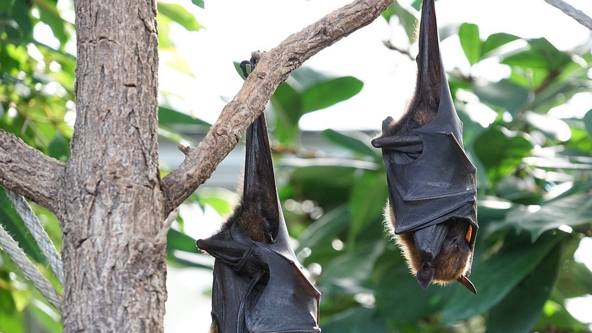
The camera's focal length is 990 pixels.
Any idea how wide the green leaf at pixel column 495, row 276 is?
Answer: Probably around 0.061 m.
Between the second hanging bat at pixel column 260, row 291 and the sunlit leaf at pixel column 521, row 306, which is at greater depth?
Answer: The sunlit leaf sits farther back.
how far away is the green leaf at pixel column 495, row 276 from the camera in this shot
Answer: Roughly 1.087 m from the viewpoint.
